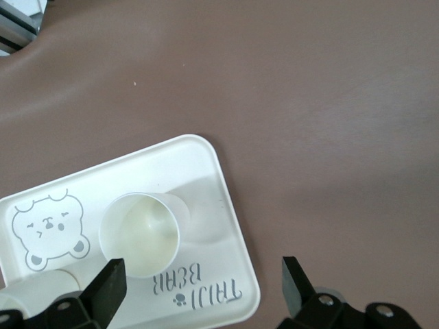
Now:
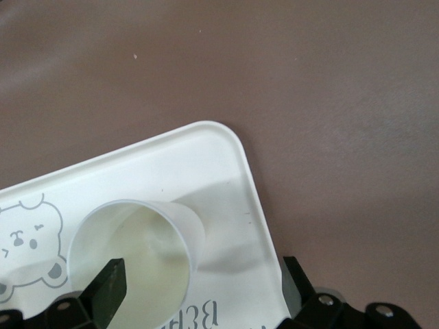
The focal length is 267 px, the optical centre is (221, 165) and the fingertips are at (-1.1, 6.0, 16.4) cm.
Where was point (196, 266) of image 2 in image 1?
[183, 237]
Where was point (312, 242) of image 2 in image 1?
[266, 220]
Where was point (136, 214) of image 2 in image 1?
[140, 202]
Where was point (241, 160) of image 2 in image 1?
[214, 162]
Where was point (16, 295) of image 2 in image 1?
[49, 265]
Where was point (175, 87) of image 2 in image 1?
[166, 107]
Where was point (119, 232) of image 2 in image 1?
[129, 216]
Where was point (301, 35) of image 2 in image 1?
[257, 70]
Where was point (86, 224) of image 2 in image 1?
[108, 212]
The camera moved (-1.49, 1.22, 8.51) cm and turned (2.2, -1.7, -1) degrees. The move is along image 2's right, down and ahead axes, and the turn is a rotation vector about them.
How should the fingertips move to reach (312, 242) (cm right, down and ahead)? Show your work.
In image 1: (266, 220)
Lens distortion: small
Without the rotation = (266, 220) rotated by (-2.2, 1.7, 1) degrees = (274, 232)
Parallax in x = 274 − 312 = -38 px
Pixels from centre = 274 − 221 = 53 px
Depth = (focal length × move right − pixels from centre × move ahead) ÷ parallax = (267 × (-1.49) − 53 × 8.51) ÷ (-38) = (-397.83 − 451.03) ÷ (-38) = -848.86 ÷ (-38) = 22.3 cm
Right of the camera = (x − centre x) × depth ÷ focal length = (312 − 221) × 22.3 ÷ 267 = 7.6 cm
Down from the camera = (y − centre y) × depth ÷ focal length = (242 − 165) × 22.3 ÷ 267 = 6.4 cm
From the fingertips = (right, down, depth) − fingertips = (7.6, 6.4, 22.3) − (-1.1, 6.0, 16.4) = (8.7, 0.4, 5.9) cm
Would closing now pinch that exact spot? no
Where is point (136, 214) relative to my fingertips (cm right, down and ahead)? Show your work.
In image 1: (140, 202)
Lens distortion: small
Without the rotation = (140, 202) rotated by (-2.2, 1.7, 1) degrees = (147, 211)
Parallax in x = 147 − 136 = 11 px
Pixels from centre = 147 − 221 = -74 px
Depth = (focal length × move right − pixels from centre × move ahead) ÷ parallax = (267 × (-1.49) − (-74) × 8.51) ÷ 11 = (-397.83 − (-629.74)) ÷ 11 = 231.91 ÷ 11 = 21.1 cm
Right of the camera = (x − centre x) × depth ÷ focal length = (136 − 221) × 21.1 ÷ 267 = -6.7 cm
Down from the camera = (y − centre y) × depth ÷ focal length = (214 − 165) × 21.1 ÷ 267 = 3.9 cm
From the fingertips = (right, down, depth) − fingertips = (-6.7, 3.9, 21.1) − (-1.1, 6.0, 16.4) = (-5.6, -2.1, 4.7) cm
Would closing now pinch that exact spot? no
